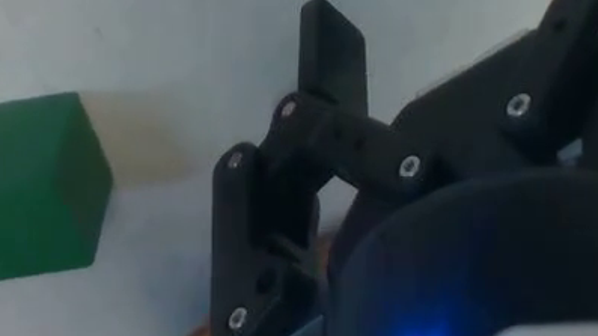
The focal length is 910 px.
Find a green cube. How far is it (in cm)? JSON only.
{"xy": [15, 193], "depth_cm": 33.2}
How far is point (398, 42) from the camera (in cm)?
36.3
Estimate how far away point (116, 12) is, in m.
0.349
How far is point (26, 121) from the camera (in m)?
0.361
